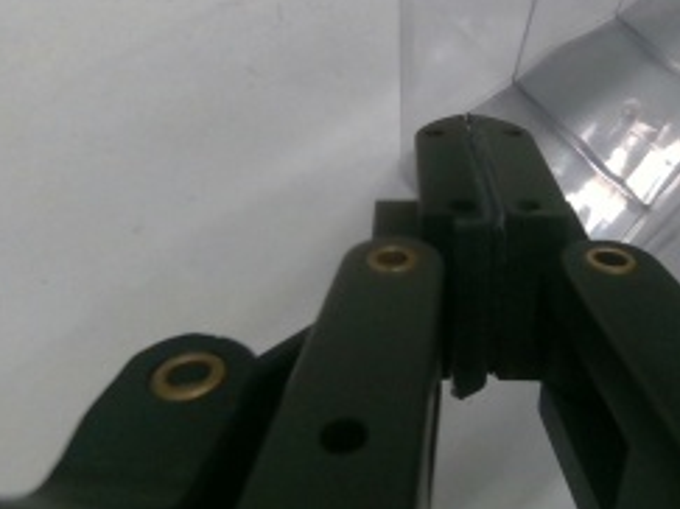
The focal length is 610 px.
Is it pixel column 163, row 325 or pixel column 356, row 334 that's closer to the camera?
pixel column 356, row 334
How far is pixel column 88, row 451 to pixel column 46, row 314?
around 9.5 centimeters
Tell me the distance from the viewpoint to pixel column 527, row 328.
around 8.9 centimeters
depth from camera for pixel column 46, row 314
around 14.5 centimeters
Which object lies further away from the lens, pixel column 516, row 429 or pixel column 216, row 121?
pixel column 216, row 121
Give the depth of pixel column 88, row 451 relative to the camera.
around 5.9 centimeters
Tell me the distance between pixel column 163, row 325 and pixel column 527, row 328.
around 8.4 centimeters
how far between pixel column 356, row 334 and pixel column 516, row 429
around 7.2 centimeters
